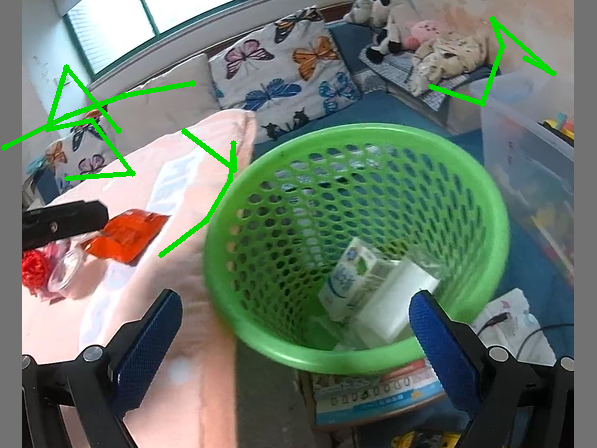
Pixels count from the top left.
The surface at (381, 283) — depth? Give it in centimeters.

~34.9 centimetres

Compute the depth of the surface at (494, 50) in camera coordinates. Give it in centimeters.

~61.9 centimetres

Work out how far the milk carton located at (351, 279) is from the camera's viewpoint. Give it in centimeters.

~37.5 centimetres

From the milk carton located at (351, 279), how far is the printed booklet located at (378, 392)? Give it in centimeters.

~16.5 centimetres

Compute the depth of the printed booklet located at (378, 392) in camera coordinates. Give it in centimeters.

~33.4 centimetres

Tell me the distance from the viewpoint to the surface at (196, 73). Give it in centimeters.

~106.5 centimetres

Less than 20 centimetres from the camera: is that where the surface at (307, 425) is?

no

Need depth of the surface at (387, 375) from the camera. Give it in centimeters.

~34.6 centimetres

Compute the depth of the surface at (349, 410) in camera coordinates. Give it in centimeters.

~32.3 centimetres

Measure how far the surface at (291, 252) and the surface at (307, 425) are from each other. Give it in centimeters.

~23.1 centimetres

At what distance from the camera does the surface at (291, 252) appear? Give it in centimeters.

~38.8 centimetres

